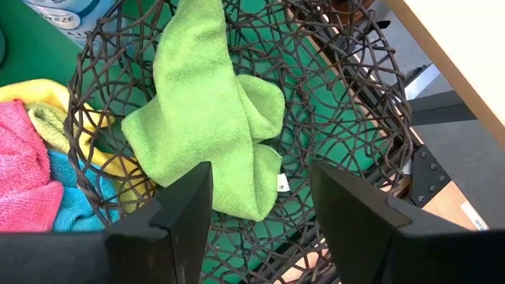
Query: Shift needed to aim at the blue towel at (77,219), excluding any forward motion? Tell me briefly.
Result: Go 16.5 centimeters to the left and 11.9 centimeters down.
Query: How much more must the gripper move forward for its fingers to be level with the yellow towel at (37,91)? Tell me briefly.
Result: The yellow towel at (37,91): 19.8 centimeters.
Query: In the gripper's own coordinates, how far up or down is the pink towel at (11,194) from its approach axis? Tell me briefly.
Result: Moving 8.1 centimeters down aligns it.
